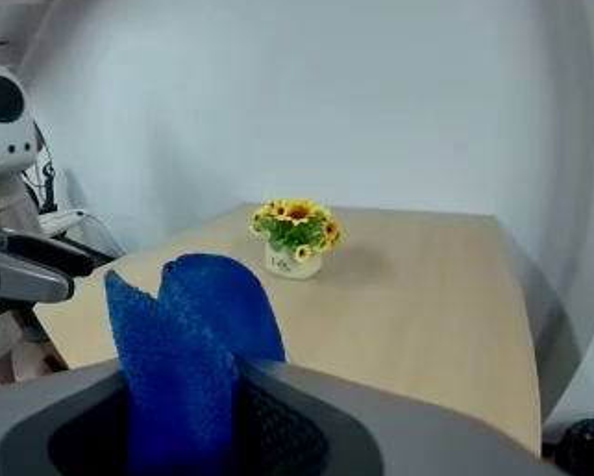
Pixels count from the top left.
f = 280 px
[request] Which is nearer to us in this shot, pixel <106, 112> or pixel <395, 149>?
[reply] pixel <395, 149>
[request] Pixel <193, 36> from pixel <67, 382>, distance?
[reply] 1.411 meters
[request] What is the depth value of pixel <136, 73>?
[reply] 1.244 meters
[request] Say whether pixel <359, 210> is located less than 0.49 meters from the camera that shot this.
[reply] no
[request] So which is further, pixel <67, 382> or pixel <222, 17>?
[reply] pixel <222, 17>
[request] Depth estimate for pixel <193, 36>, please.
[reply] 1.029 meters
[request] What is the true 3D distance from pixel <106, 112> to pixel <222, 17>?
[reply] 1.119 meters
